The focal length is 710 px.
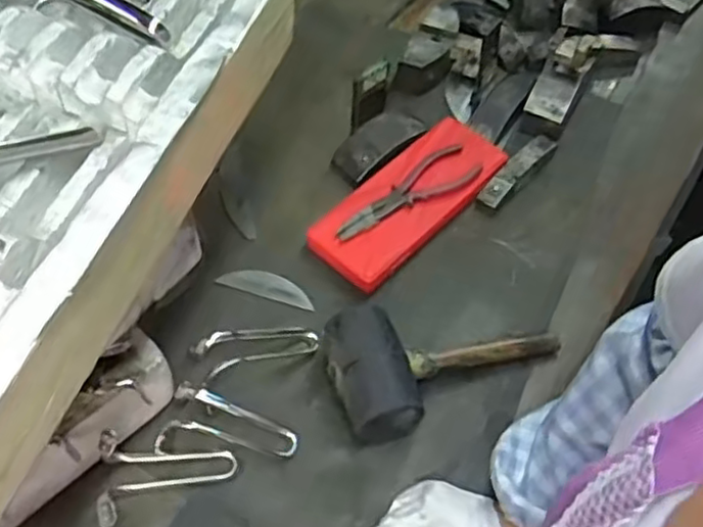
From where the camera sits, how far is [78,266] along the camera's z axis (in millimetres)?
383

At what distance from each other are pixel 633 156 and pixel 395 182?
1.107 ft

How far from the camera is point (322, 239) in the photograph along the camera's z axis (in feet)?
2.575

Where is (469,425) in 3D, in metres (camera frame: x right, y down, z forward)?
(0.114, 0.157, 0.688)

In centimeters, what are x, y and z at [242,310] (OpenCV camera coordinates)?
(-11.6, 5.1, 75.9)

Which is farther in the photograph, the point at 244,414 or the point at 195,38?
the point at 244,414

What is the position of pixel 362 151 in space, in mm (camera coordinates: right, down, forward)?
(13, -135, 853)

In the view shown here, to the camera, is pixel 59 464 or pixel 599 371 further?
pixel 59 464

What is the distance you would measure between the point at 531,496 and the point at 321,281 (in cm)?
32.6

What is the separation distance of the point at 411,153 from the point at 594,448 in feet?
1.410

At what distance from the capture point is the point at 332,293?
2.562 feet

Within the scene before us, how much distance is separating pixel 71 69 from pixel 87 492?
0.376 m

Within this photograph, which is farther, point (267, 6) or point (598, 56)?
point (598, 56)

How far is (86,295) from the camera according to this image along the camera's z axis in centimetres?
39.2

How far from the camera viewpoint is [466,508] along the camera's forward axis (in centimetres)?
61.0

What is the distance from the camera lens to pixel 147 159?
0.434 metres

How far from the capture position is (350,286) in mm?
785

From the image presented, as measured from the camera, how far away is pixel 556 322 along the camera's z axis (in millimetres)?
767

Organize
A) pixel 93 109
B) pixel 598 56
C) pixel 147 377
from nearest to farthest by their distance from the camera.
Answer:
pixel 93 109 < pixel 147 377 < pixel 598 56

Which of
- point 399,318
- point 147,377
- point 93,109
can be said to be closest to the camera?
point 93,109

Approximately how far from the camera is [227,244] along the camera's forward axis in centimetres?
79.0

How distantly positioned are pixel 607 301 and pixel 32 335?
62.8 cm

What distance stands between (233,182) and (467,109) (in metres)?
0.344
